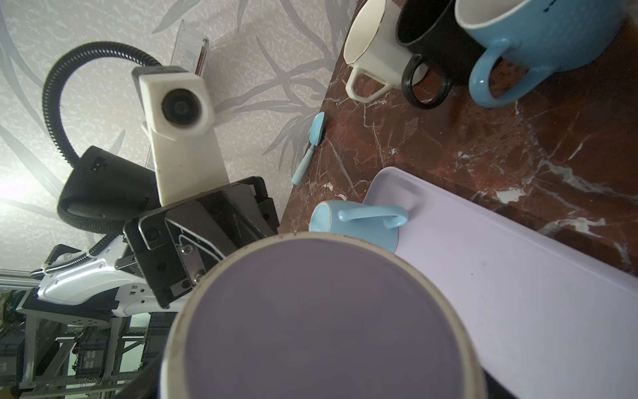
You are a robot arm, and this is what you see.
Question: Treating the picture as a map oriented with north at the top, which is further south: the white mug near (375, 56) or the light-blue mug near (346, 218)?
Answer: the light-blue mug

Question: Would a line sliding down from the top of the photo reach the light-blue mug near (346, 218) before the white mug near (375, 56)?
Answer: no

